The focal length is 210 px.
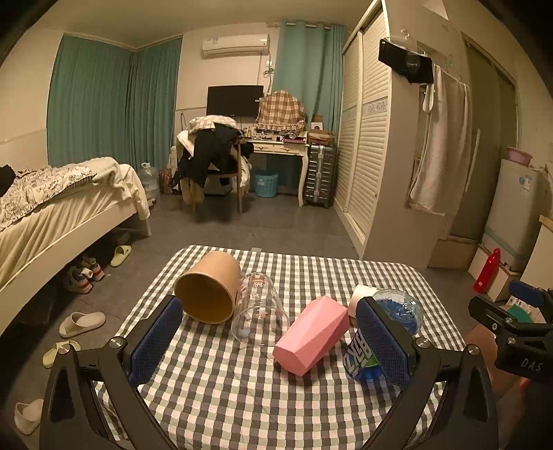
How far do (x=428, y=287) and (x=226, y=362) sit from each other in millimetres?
430

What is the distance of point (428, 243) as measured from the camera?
3.956 feet

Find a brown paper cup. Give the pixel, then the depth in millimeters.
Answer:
[209,287], 330 millimeters

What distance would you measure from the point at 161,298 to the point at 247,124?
8.336ft

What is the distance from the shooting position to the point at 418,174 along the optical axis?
1011 mm

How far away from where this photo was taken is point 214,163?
1.488 meters

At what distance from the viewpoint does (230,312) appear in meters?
0.273

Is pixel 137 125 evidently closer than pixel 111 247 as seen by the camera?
No

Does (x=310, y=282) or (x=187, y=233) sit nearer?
(x=310, y=282)

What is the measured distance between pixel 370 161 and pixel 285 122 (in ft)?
4.025

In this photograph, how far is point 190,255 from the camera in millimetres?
430

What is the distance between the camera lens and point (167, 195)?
8.059ft

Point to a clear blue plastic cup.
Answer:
[401,309]

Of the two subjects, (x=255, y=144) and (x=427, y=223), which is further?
(x=255, y=144)

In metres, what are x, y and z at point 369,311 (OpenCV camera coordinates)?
(0.050, 0.037, 0.093)

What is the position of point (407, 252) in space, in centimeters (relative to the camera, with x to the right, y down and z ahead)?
(96.4, 10.5, 125.5)

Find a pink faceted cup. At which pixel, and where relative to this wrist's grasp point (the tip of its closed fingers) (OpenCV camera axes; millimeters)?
(311,334), offset (47, 73, 84)

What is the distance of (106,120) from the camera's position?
80.00 inches

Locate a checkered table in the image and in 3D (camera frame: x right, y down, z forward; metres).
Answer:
(242, 398), at (-0.029, 0.175, 0.181)

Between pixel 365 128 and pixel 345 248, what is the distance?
3.316 ft

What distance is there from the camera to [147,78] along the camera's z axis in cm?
218.1

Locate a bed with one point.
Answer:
[52,208]

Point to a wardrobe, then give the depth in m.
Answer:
[370,138], 1.381 m
